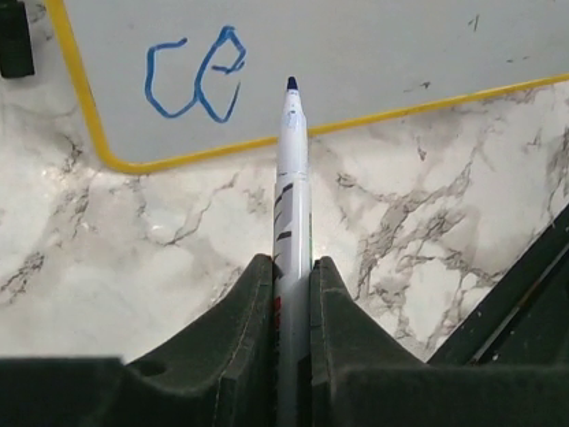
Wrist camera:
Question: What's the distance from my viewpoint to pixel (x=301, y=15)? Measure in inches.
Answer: 8.8

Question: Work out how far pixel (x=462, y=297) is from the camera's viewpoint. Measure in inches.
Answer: 14.0

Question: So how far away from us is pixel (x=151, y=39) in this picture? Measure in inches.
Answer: 8.2

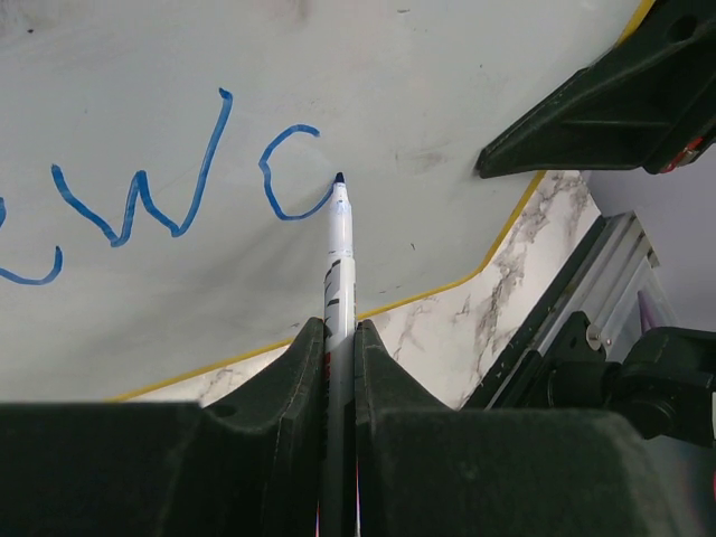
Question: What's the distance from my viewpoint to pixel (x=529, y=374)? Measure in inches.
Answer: 17.0

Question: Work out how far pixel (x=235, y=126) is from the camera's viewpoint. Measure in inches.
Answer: 4.8

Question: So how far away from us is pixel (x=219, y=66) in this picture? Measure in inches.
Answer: 4.2

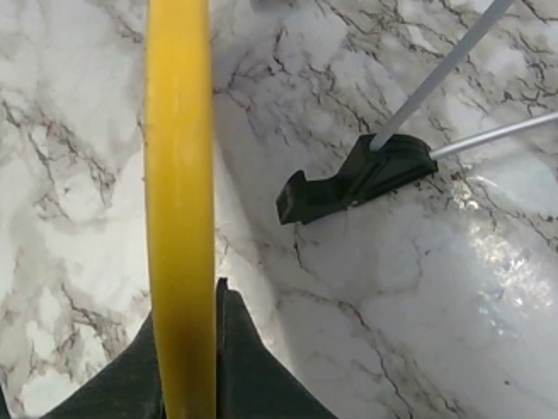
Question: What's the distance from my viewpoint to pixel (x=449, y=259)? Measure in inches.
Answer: 11.8

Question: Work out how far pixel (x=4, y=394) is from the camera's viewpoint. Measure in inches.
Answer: 14.6

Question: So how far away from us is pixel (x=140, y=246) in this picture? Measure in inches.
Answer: 14.4

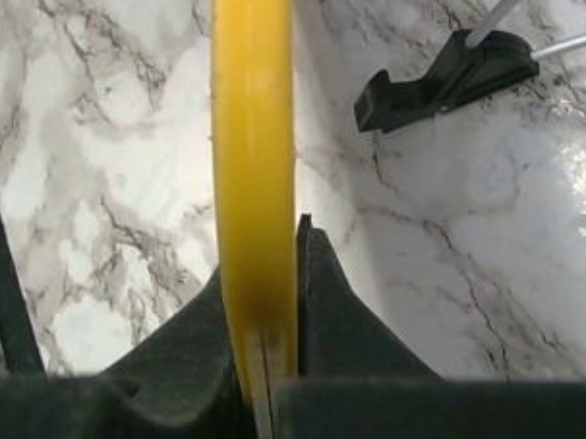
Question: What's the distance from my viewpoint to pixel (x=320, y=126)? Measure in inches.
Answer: 13.4

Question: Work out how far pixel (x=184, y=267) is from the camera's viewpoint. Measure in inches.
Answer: 14.0

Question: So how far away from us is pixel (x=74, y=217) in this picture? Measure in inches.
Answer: 15.3

